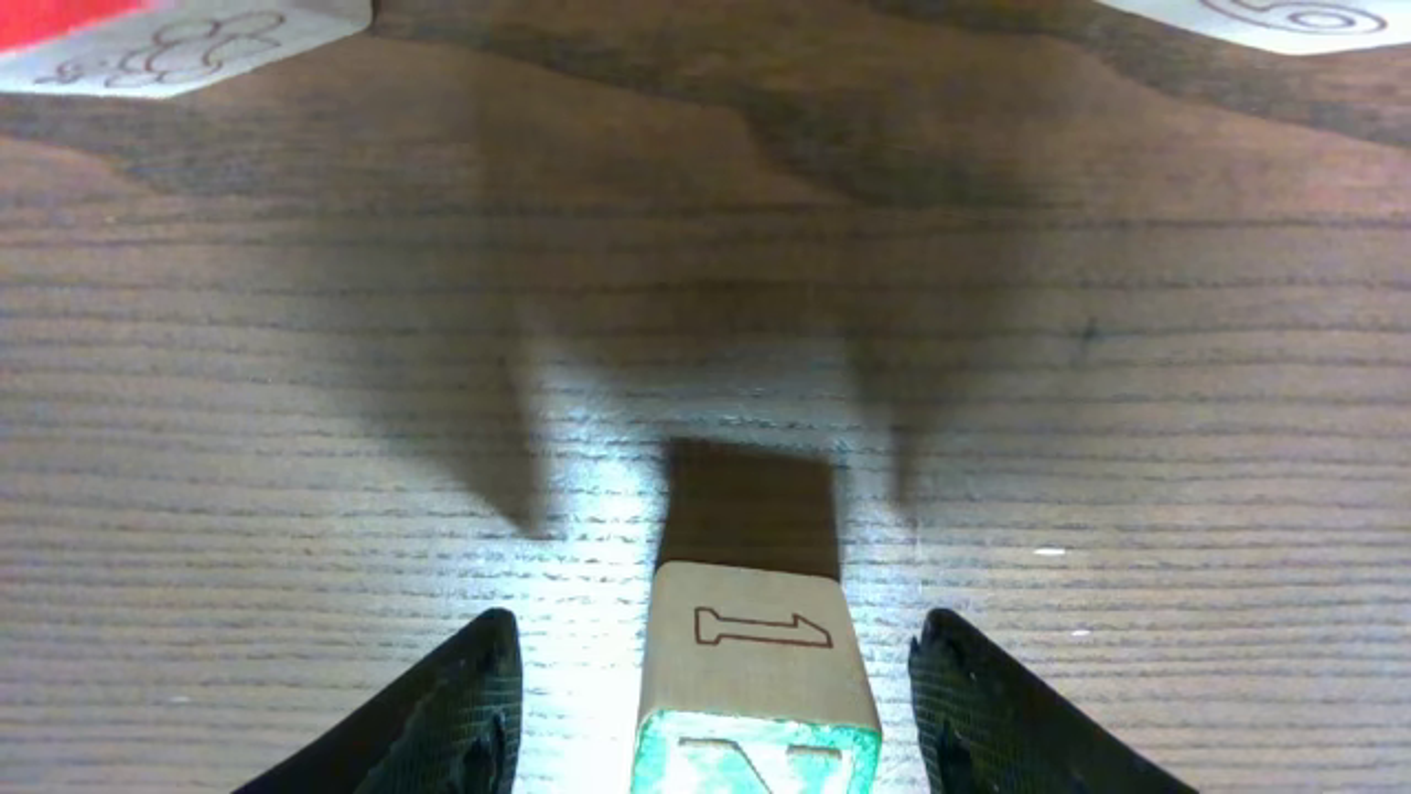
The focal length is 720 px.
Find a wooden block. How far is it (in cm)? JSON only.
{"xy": [757, 717], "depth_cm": 8.6}
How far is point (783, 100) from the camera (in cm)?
8.8
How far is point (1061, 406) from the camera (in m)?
0.104
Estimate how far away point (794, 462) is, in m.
0.106
